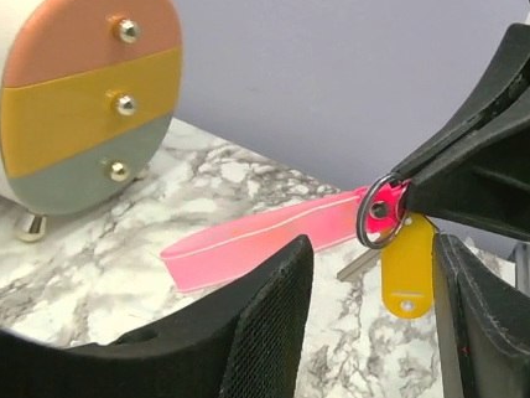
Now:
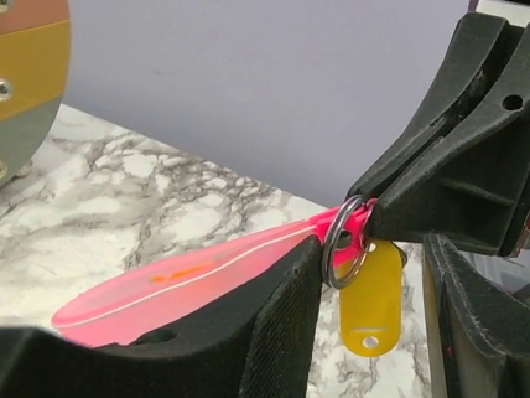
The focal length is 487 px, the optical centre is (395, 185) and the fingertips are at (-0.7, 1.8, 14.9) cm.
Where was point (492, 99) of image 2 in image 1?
[525, 99]
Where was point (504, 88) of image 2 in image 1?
out of view
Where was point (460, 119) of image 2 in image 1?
[494, 116]
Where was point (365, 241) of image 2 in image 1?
[401, 214]
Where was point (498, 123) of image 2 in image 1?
[528, 119]
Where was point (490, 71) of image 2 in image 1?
out of view
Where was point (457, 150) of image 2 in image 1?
[487, 141]
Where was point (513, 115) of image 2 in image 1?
out of view
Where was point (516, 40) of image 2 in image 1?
out of view
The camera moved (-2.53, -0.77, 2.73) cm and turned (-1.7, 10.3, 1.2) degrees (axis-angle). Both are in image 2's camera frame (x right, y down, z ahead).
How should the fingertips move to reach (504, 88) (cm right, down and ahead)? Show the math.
Match in image 1: out of view, so can't triangulate
Depth by eye ~ 19.5 cm
Right of the camera = (x - centre x) * depth / focal length = (504 - 395) * 19.5 / 487 = 4.4 cm
Down from the camera = (y - centre y) * depth / focal length = (88 - 185) * 19.5 / 487 = -3.9 cm
From the fingertips = (right, down, depth) - fingertips = (4.4, -3.9, 19.5) - (-0.7, 1.8, 14.9) = (5.1, -5.7, 4.6) cm
Between the fingers? no
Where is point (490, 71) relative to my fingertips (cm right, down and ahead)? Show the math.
Match in image 1: out of view, so can't triangulate
Depth by eye ~ 21.1 cm
Right of the camera = (x - centre x) * depth / focal length = (490 - 395) * 21.1 / 487 = 4.1 cm
Down from the camera = (y - centre y) * depth / focal length = (71 - 185) * 21.1 / 487 = -4.9 cm
From the fingertips = (right, down, depth) - fingertips = (4.1, -4.9, 21.1) - (-0.7, 1.8, 14.9) = (4.8, -6.7, 6.2) cm
Between the fingers? no
